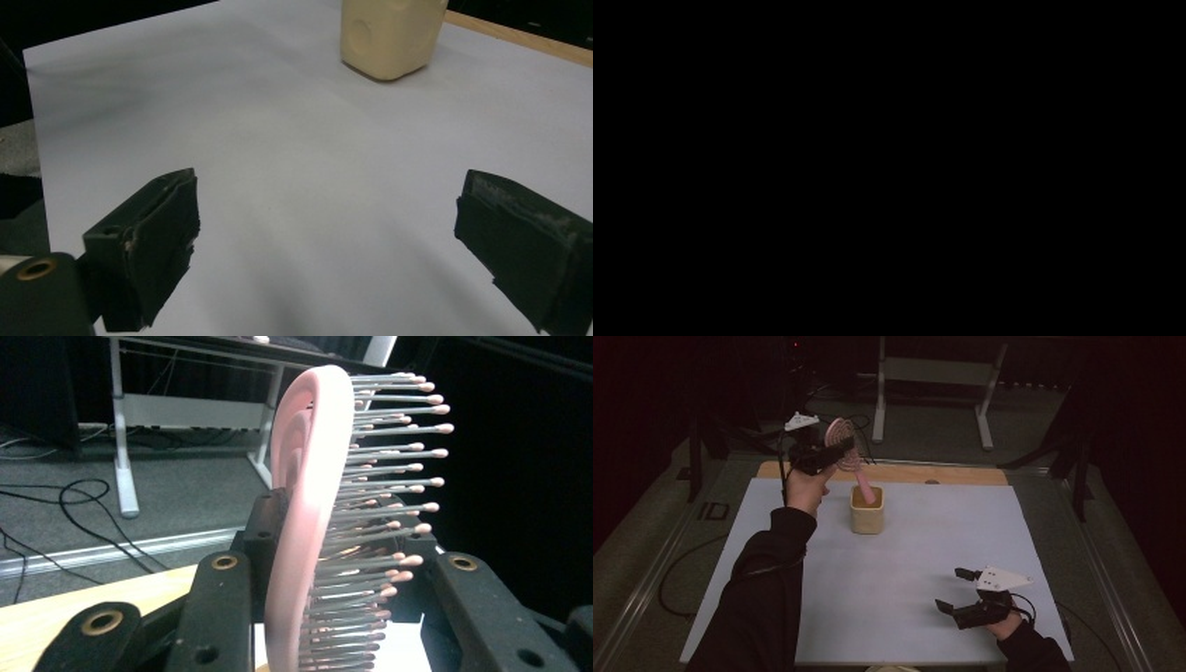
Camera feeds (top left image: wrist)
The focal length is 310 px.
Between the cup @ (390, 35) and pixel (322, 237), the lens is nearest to pixel (322, 237).
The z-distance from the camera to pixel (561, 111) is 270 mm.
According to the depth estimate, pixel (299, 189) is 223 mm from the camera.
